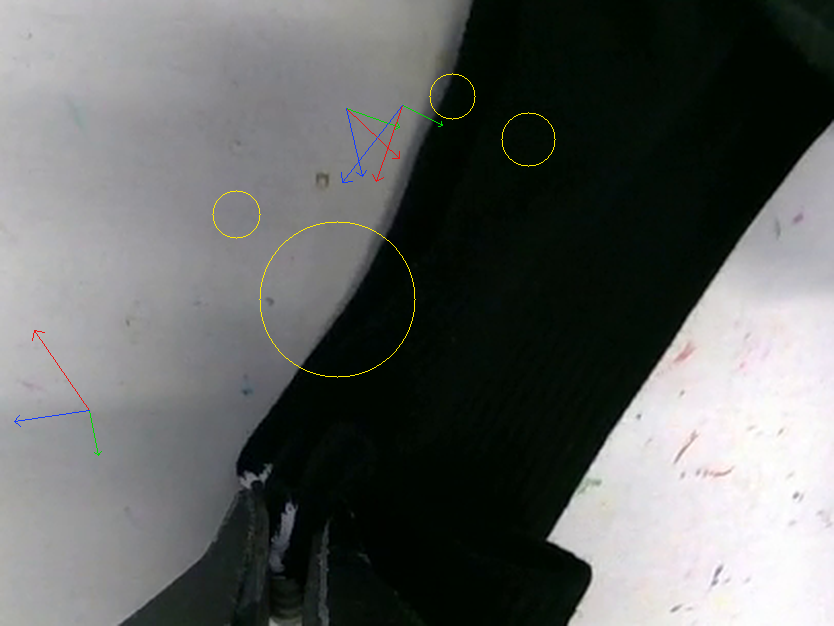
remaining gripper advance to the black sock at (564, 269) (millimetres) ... 48
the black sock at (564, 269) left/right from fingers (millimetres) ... right: 53
